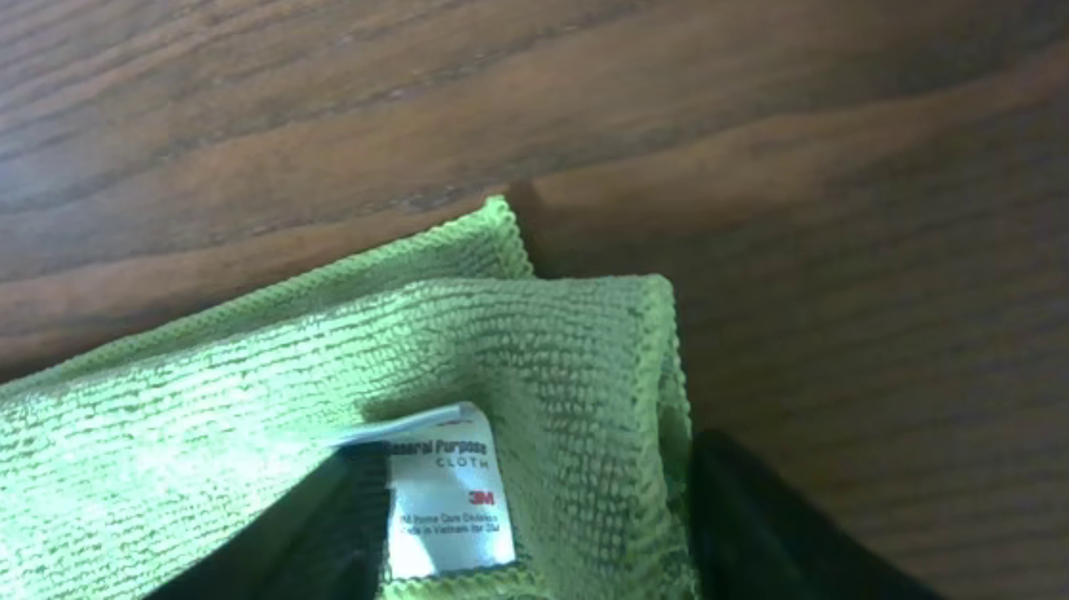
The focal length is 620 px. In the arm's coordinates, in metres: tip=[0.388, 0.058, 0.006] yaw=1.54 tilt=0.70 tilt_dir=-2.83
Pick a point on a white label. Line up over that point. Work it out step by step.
White label: at (448, 526)
Going straight down, the gripper lands at: (528, 481)
Offset right in the image: about -0.013 m
Offset up in the image: about -0.006 m
Image right, in the arm's axes = (cos(yaw), sin(yaw)) = (cos(1.54), sin(1.54)) = (0.031, 1.000)
Image up, in the arm's axes = (-sin(yaw), cos(yaw)) = (-1.000, 0.031)
Move = offset right * image right + offset up * image up = -0.013 * (0.031, 1.000) + (-0.006) * (-1.000, 0.031) = (0.006, -0.013) m
Goal = tip + move = (0.388, 0.058) + (0.006, -0.013) = (0.394, 0.045) m
Length of the move = sqrt(0.006^2 + (-0.013)^2) = 0.014 m
Lined up to begin with (within 0.02 m)? 0.014 < 0.02, so yes
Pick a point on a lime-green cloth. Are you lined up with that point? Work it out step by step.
Lime-green cloth: at (104, 465)
Going straight down, the gripper lands at: (528, 481)
Offset right in the image: about -0.092 m
Offset up in the image: about -0.002 m
Image right, in the arm's axes = (cos(yaw), sin(yaw)) = (cos(1.54), sin(1.54)) = (0.031, 1.000)
Image up, in the arm's axes = (-sin(yaw), cos(yaw)) = (-1.000, 0.031)
Move = offset right * image right + offset up * image up = -0.092 * (0.031, 1.000) + (-0.002) * (-1.000, 0.031) = (-0.001, -0.092) m
Goal = tip + move = (0.388, 0.058) + (-0.001, -0.092) = (0.387, -0.034) m
Length of the move = sqrt((-0.001)^2 + (-0.092)^2) = 0.092 m
Lined up (within 0.02 m)? 0.092 >= 0.02, so no
